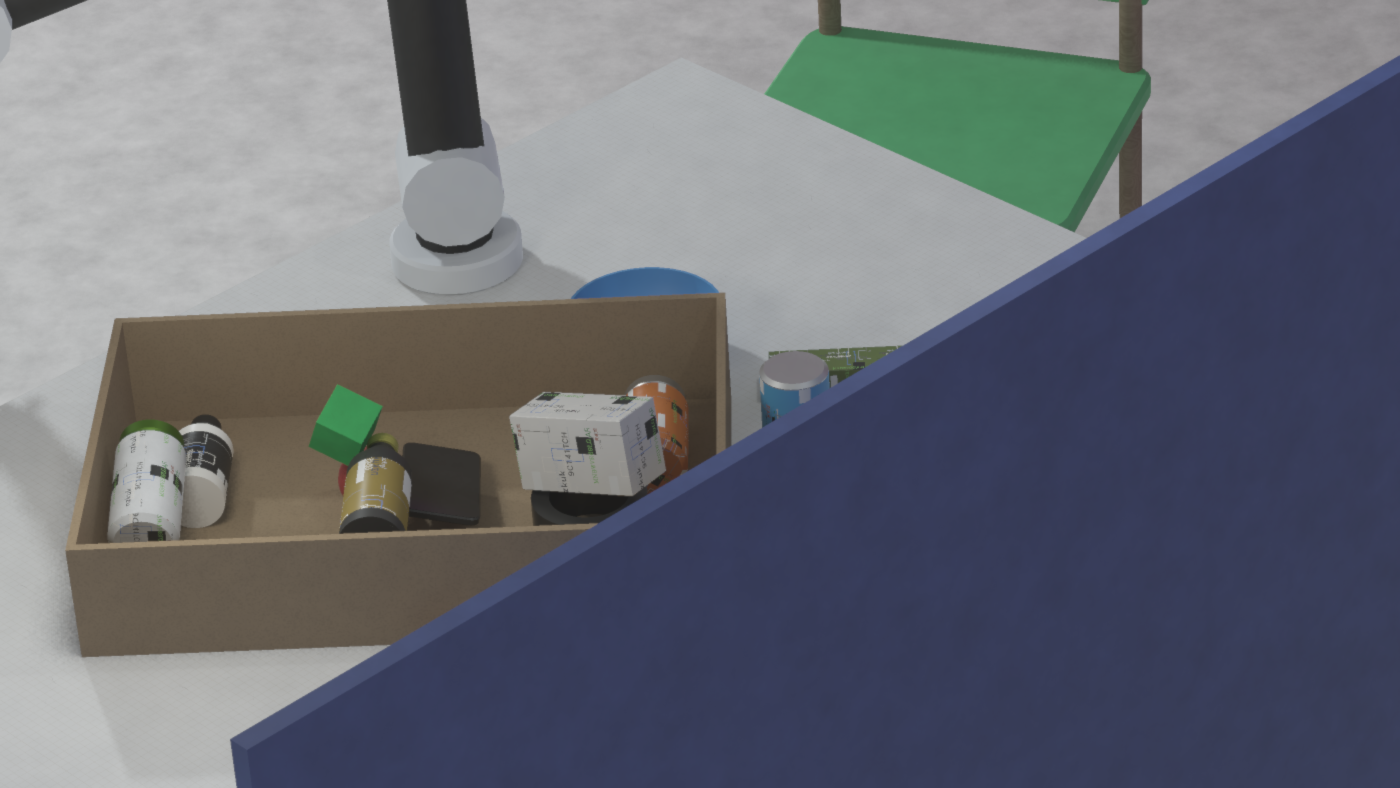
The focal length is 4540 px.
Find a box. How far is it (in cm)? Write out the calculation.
Position in the image: (587, 443)
Edges: (514, 440), (661, 447)
Size in pixels = sqrt((661 - 514)**2 + (447 - 440)**2) = 147 px
True size ~ 13.9 cm
Depth = focal length * true size / size in pixels = 4540 * 13.9 / 147 = 429.3 cm
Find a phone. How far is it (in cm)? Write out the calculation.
Position in the image: (444, 483)
Edges: (412, 480), (480, 489)
Size in pixels = sqrt((480 - 412)**2 + (489 - 480)**2) = 69 px
True size ~ 6.6 cm
Depth = focal length * true size / size in pixels = 4540 * 6.6 / 69 = 434.3 cm
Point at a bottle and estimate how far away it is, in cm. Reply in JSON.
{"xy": [205, 471], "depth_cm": 432.1}
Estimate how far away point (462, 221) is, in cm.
464.9
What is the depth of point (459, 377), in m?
4.48
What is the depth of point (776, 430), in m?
3.69
